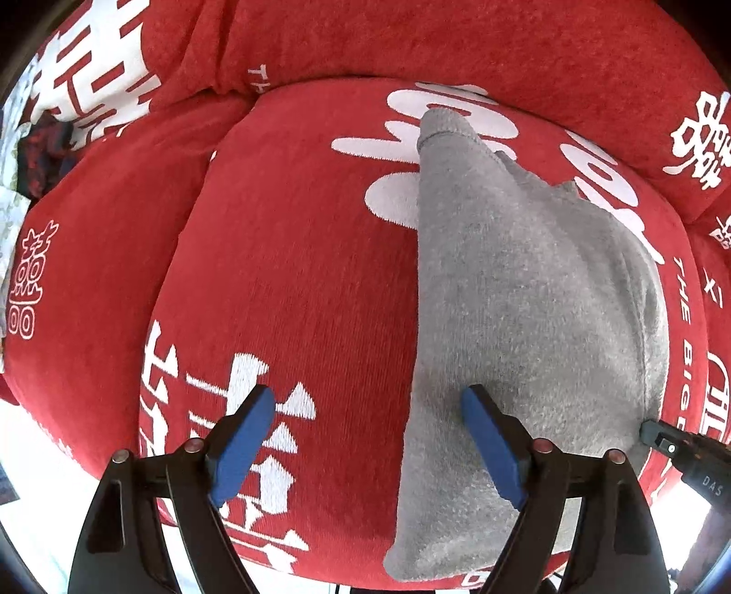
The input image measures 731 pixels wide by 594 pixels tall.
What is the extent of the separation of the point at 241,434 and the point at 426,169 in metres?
0.158

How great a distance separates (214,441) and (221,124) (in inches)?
13.60

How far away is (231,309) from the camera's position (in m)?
0.179

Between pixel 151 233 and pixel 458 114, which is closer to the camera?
pixel 458 114

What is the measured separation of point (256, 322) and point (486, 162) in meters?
0.176

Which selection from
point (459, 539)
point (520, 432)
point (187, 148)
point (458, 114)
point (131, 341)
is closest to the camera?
point (520, 432)

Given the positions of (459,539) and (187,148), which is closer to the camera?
(459,539)

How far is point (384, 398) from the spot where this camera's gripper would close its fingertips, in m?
0.038

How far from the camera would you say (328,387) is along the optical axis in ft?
0.538

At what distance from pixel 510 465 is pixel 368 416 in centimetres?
10.4

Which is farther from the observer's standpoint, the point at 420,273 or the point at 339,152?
the point at 339,152

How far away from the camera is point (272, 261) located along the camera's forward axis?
185 millimetres

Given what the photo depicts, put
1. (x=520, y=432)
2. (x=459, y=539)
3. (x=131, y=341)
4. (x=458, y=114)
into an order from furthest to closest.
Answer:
(x=131, y=341) → (x=458, y=114) → (x=459, y=539) → (x=520, y=432)

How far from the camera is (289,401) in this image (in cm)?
16.3

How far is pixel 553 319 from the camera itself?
4.46 inches

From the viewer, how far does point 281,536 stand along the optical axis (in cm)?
15.2

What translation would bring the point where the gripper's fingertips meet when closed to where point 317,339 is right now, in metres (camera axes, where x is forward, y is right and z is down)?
(0.040, -0.031, -0.017)

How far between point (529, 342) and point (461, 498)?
0.081m

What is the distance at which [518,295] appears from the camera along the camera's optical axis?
0.381 ft

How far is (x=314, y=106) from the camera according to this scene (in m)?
0.231

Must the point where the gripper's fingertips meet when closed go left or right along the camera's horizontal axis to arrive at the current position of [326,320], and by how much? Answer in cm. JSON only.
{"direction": "left", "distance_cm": 2.6}

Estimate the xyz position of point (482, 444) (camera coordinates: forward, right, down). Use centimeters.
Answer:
(8.9, 4.2, 5.0)

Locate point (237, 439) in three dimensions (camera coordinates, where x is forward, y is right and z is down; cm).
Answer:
(7.8, -4.3, 4.3)

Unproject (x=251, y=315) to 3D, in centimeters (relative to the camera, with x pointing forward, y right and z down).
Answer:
(17.6, -7.8, 0.3)

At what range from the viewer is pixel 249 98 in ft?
0.885

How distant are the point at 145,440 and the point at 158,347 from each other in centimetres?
9.0

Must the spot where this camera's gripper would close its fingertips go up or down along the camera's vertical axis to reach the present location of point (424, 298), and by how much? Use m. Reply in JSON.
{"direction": "up", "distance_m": 0.040}
